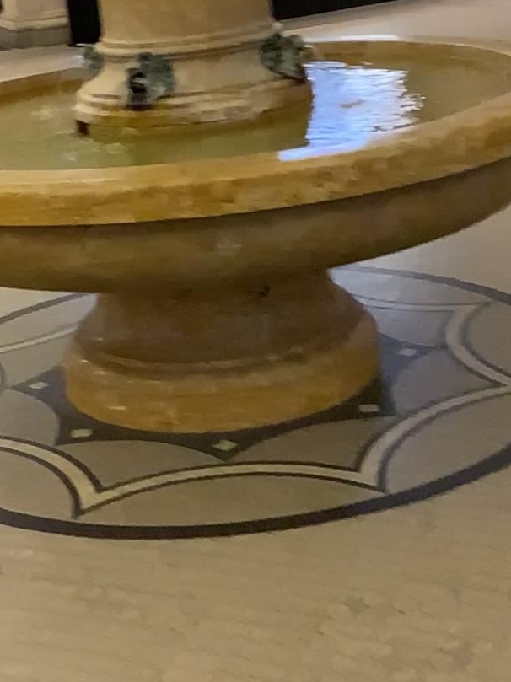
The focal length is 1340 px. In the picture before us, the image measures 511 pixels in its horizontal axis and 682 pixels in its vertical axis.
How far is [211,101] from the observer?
331 cm

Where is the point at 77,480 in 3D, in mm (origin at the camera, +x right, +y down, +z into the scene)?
(-422, 331, 3186)

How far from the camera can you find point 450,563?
2.72 meters

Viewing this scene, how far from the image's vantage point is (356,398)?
3.44m

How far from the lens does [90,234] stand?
2.71m

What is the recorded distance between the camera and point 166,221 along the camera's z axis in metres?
2.67

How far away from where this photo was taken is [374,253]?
2.89 m

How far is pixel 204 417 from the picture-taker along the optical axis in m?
3.32

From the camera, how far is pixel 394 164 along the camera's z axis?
9.09 ft

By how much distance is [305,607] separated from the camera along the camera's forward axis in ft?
8.56
